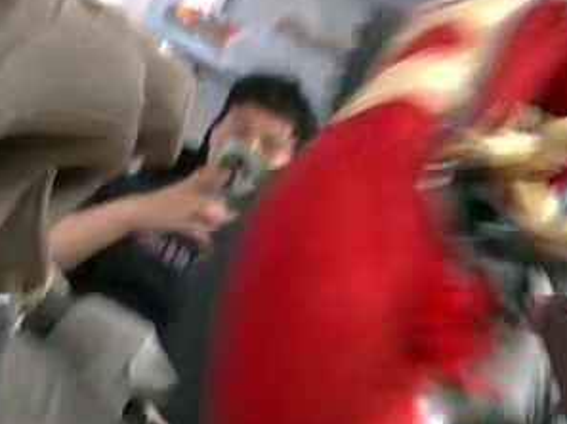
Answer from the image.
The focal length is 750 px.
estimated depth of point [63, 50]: 17.9 centimetres
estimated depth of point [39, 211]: 22.2 centimetres
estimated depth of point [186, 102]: 24.2 centimetres
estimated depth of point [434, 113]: 14.4 centimetres
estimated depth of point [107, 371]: 26.5 centimetres
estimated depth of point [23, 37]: 17.4 centimetres
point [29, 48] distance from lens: 17.4 centimetres
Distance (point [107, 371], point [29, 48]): 13.3 centimetres
